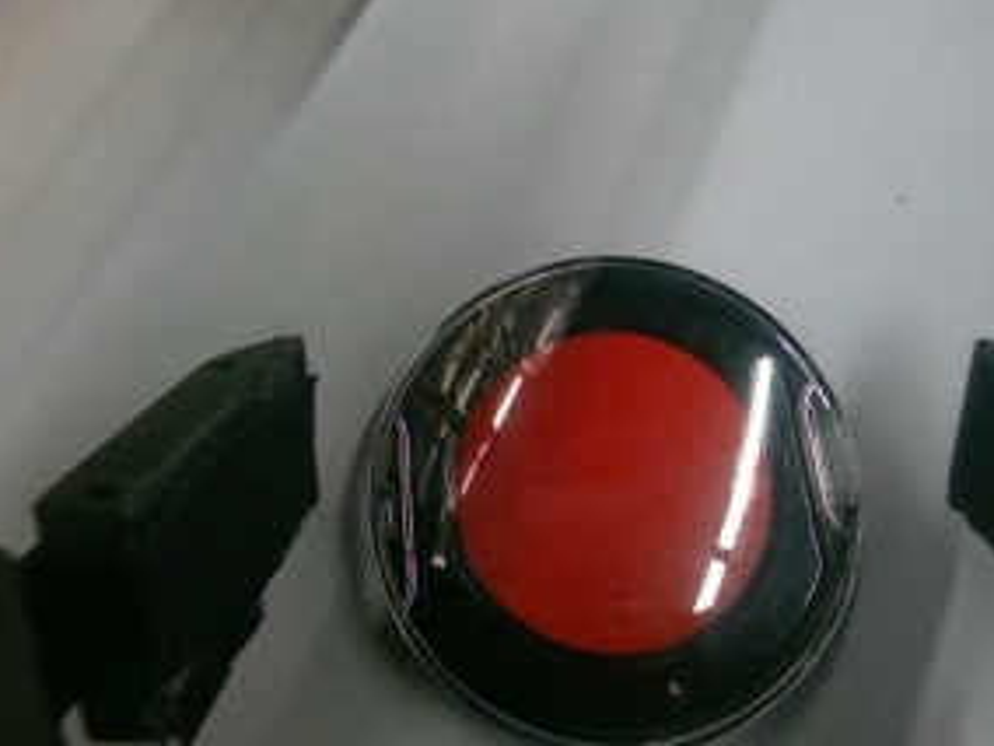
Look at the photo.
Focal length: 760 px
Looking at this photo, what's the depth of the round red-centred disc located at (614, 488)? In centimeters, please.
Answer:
9.8 centimeters, roughly.
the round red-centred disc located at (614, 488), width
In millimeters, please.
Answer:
That'd be about 40 millimeters.
